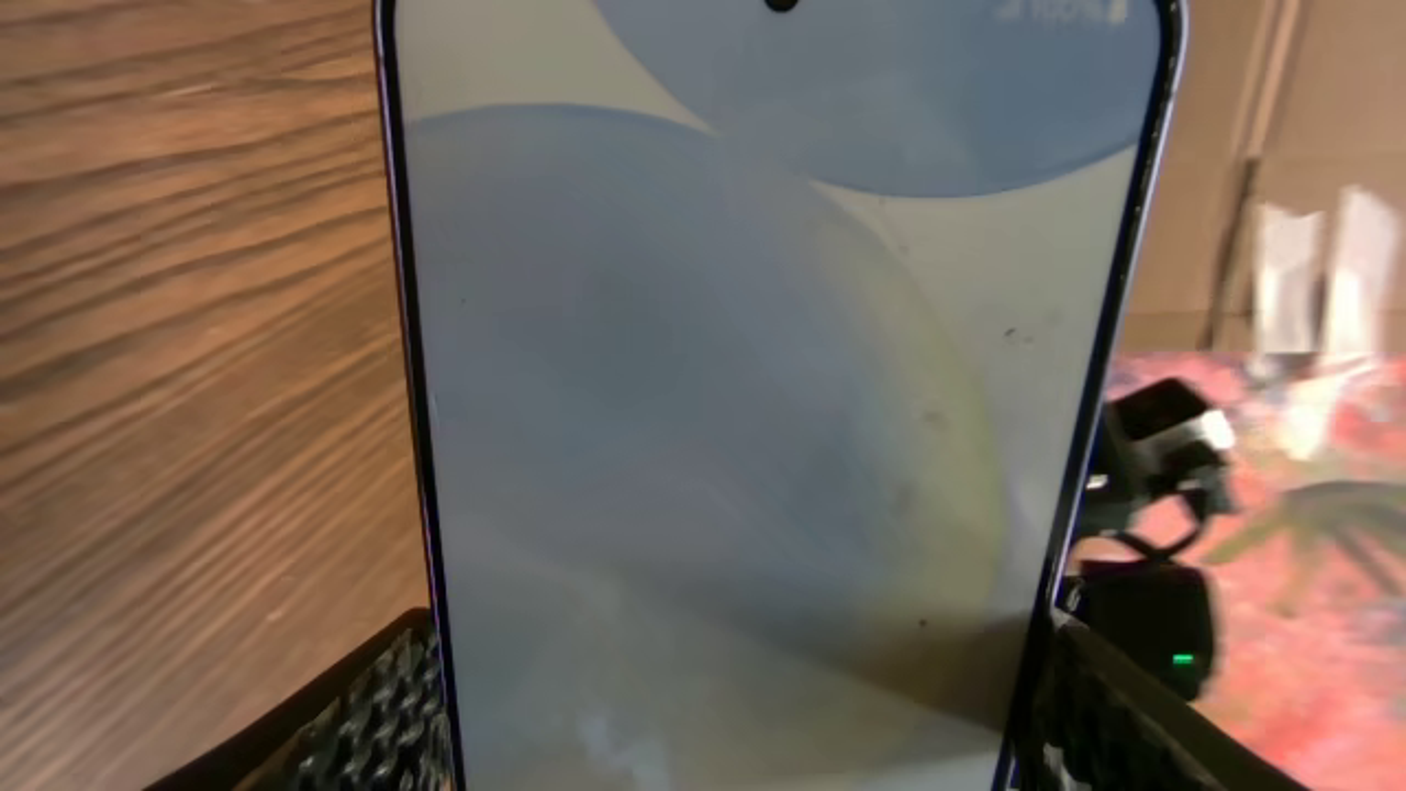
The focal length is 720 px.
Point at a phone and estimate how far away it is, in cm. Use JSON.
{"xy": [770, 209], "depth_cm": 7.5}
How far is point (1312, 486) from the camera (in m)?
0.869
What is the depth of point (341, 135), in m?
0.192
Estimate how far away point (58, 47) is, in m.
0.131
